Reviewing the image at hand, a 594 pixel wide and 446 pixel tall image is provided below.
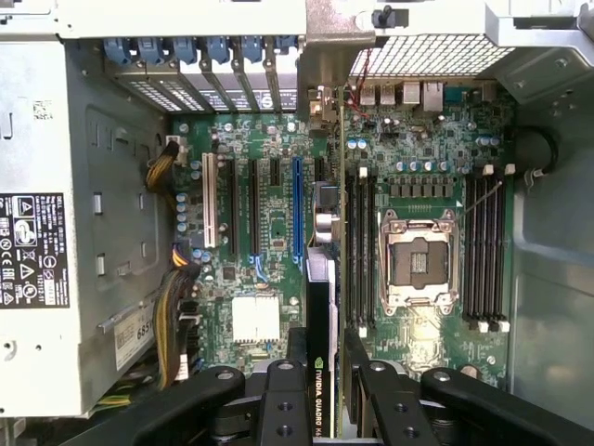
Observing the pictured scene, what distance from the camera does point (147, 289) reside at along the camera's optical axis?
296 mm

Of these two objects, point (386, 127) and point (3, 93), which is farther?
point (386, 127)

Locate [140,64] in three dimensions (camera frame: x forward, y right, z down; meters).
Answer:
(0.227, -0.098, -0.101)

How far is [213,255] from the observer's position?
0.35 m

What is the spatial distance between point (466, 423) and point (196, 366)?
305mm

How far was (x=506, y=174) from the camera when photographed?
1.093 feet

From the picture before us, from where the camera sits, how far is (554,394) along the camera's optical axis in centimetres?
29.8

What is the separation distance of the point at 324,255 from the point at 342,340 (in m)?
0.04

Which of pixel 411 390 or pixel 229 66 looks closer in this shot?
pixel 411 390

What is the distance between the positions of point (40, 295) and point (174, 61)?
159mm

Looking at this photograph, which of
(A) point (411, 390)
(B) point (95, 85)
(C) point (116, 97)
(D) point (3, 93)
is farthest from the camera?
(C) point (116, 97)

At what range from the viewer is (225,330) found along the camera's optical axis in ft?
1.16

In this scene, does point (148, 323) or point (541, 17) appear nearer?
point (541, 17)

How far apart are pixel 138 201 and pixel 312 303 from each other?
197mm

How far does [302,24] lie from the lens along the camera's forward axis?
0.615 feet

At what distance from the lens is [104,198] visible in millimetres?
234

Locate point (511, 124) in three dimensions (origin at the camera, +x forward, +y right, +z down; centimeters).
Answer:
(34.3, 20.2, -9.7)

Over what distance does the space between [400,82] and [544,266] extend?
0.20 meters

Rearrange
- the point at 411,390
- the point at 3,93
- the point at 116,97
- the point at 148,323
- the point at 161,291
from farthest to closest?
the point at 148,323
the point at 161,291
the point at 116,97
the point at 3,93
the point at 411,390

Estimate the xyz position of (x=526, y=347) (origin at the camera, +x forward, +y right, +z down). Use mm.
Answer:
(334, 211, 111)

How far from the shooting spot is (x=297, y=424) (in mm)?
81

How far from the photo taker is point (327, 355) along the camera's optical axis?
0.487 ft

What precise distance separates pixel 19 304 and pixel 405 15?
0.26 m
